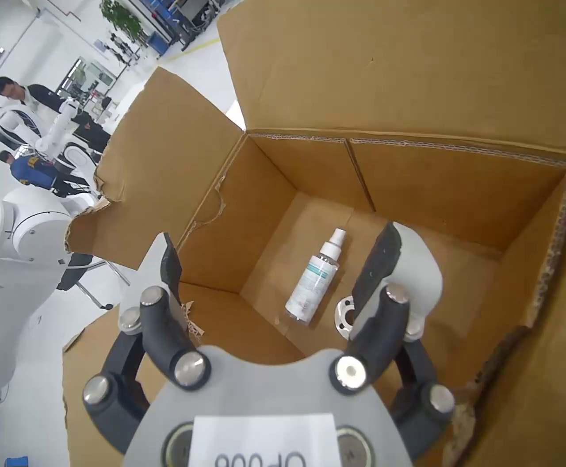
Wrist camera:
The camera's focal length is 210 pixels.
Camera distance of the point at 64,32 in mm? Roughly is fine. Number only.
4229
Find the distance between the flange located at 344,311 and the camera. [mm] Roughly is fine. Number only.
265
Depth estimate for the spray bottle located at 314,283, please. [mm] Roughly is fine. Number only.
281
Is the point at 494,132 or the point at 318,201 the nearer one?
point at 494,132
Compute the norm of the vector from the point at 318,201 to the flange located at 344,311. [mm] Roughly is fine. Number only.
177
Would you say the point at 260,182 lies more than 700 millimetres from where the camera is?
Nope.
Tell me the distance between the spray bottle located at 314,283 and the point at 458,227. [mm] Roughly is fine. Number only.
175
